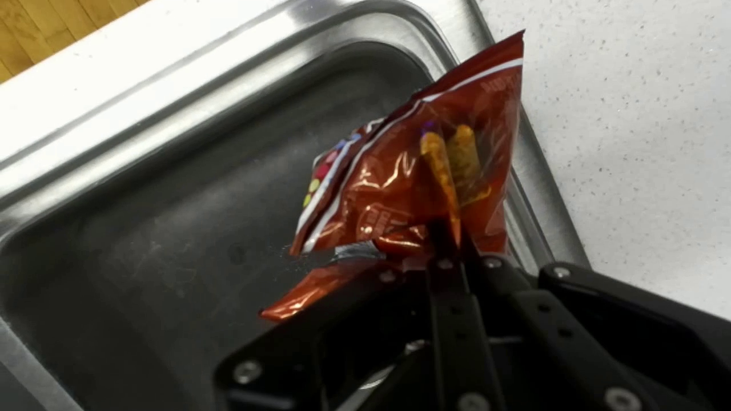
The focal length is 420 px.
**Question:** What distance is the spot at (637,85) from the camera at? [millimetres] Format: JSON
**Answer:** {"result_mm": 318}

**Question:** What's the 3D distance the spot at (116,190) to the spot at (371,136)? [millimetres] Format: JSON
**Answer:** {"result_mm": 347}

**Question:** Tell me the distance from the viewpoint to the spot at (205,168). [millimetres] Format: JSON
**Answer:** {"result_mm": 414}

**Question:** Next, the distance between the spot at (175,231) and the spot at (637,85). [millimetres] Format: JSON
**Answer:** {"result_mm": 435}

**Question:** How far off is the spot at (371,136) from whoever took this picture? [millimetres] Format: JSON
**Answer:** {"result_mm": 150}

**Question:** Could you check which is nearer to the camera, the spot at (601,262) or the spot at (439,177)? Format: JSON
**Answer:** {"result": "spot at (439,177)"}

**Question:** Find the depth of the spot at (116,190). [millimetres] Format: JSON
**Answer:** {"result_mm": 399}

